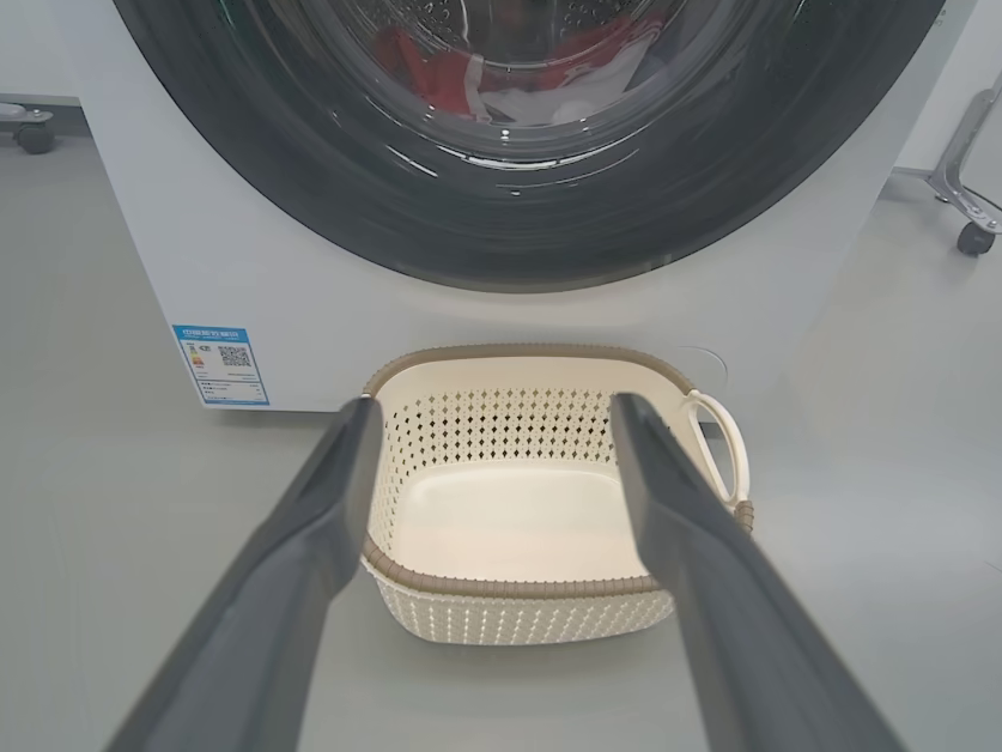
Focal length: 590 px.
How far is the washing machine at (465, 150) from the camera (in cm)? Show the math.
Actual size ≈ 52.8 cm
Edges: (99, 150), (899, 150)
Apparent size = 899 − 99 = 800 px
Distance = focal length × actual size ÷ apparent size = 590 × 52.8 ÷ 800 = 38.9 cm
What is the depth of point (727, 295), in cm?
47.3
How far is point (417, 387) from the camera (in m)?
0.478
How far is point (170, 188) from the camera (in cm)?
39.3
